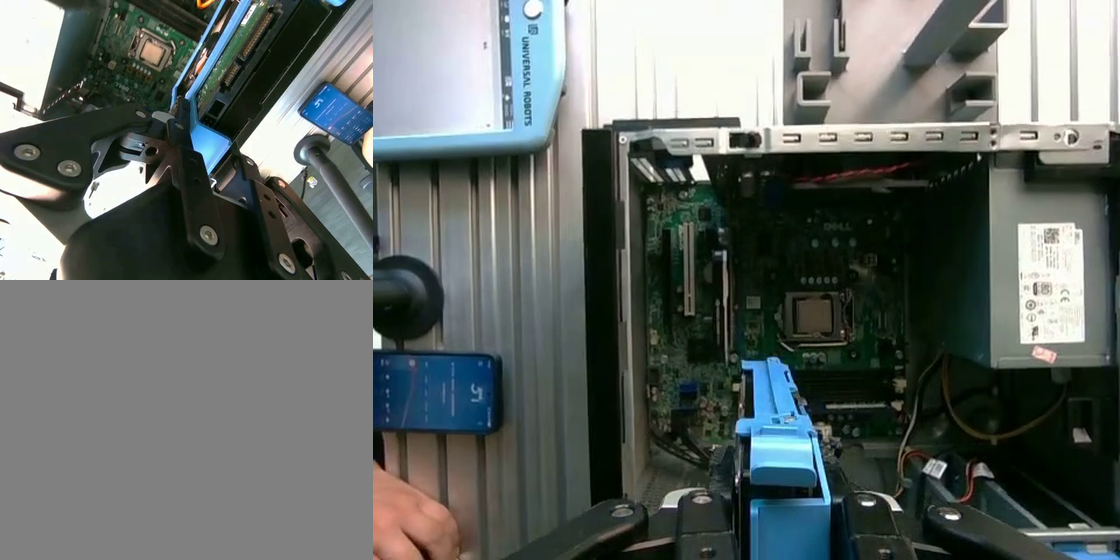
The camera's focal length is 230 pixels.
Question: I need to know which of the surface at (331, 215) and the green circuit board at (233, 52) is farther from the camera. Answer in JSON.
Answer: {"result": "surface at (331, 215)"}

Question: Tell me which of the surface at (170, 56) and the surface at (38, 72) sits nearer to the lens. Answer in JSON.
Answer: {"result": "surface at (38, 72)"}

Question: Could you tell me how far apart the surface at (65, 51) and the green circuit board at (233, 52) really are (inches)? Round it. Answer in JSON.
Answer: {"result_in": 10}

Question: The surface at (227, 111) or the surface at (145, 55): which one is nearer the camera? Answer in JSON.
Answer: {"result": "surface at (227, 111)"}

Question: which one closer to camera, the surface at (65, 51) or the surface at (175, 113)? Answer in JSON.
Answer: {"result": "surface at (175, 113)"}

